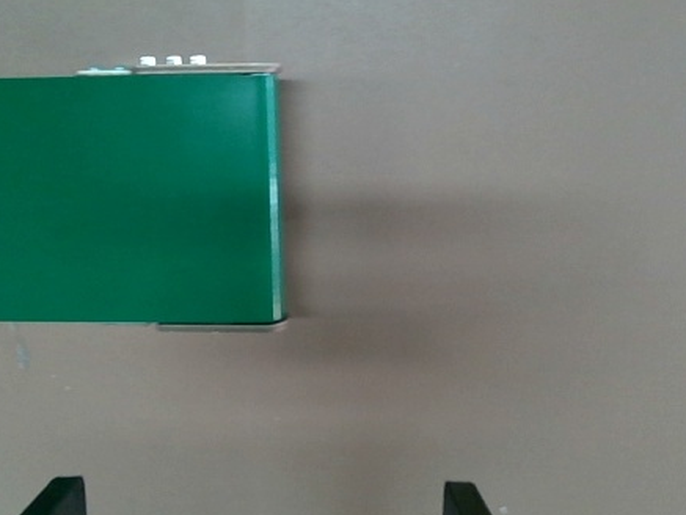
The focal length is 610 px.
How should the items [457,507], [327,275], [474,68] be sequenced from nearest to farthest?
[457,507]
[474,68]
[327,275]

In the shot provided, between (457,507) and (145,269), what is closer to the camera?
(457,507)

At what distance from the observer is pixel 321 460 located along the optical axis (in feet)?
1.60

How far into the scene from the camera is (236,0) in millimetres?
389

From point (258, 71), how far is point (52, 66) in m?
0.16

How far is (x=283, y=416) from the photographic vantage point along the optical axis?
18.71 inches

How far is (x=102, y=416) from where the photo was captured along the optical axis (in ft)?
1.56

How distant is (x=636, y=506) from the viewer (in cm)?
49.9

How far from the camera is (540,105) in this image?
1.339 feet

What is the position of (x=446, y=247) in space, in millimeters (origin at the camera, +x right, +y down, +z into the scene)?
(73, -7, 436)

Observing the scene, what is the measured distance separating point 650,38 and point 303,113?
0.23 metres

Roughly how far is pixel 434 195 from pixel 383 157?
44mm

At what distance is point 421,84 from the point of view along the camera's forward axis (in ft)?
1.32

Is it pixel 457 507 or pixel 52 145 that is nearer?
pixel 457 507

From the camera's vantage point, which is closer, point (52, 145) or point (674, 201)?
point (52, 145)

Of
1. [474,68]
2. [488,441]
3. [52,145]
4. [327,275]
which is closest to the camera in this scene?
[52,145]

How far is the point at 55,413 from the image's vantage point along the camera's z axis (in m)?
0.47

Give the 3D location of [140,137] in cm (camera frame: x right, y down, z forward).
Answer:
(-11.6, -6.9, 34.4)

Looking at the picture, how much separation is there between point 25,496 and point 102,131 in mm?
347

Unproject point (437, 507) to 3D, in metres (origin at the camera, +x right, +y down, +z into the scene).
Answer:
(0.078, 0.207, 0.500)

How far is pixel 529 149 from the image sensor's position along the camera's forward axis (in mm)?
416

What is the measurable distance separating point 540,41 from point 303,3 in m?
0.15

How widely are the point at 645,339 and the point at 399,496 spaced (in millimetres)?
227
